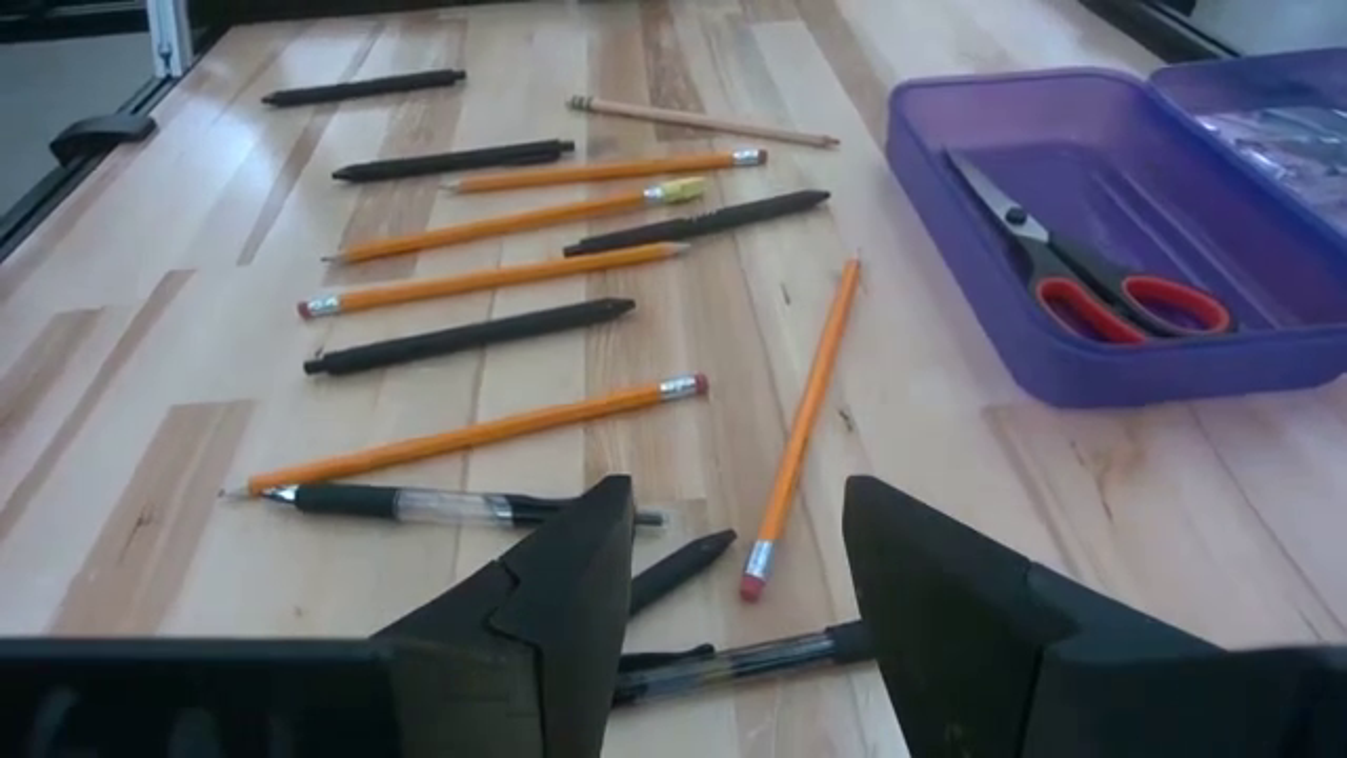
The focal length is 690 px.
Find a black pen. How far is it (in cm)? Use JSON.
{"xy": [436, 344], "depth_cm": 29.6}
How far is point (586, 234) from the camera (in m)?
0.357
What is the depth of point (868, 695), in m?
0.194
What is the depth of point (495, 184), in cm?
39.0
